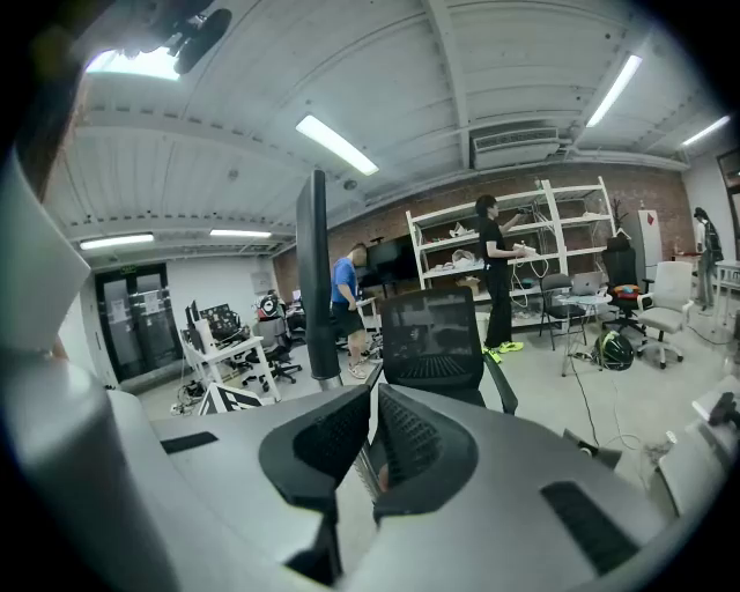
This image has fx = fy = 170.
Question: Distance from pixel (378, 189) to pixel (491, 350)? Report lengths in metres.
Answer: 3.62 m.

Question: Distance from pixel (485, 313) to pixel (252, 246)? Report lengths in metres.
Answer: 6.11 m.

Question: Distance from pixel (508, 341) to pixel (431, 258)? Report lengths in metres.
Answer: 1.95 m.

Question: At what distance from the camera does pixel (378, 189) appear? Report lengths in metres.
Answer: 3.37 m.

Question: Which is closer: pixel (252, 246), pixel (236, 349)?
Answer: Pixel (236, 349).

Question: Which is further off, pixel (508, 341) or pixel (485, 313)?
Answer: Pixel (485, 313).

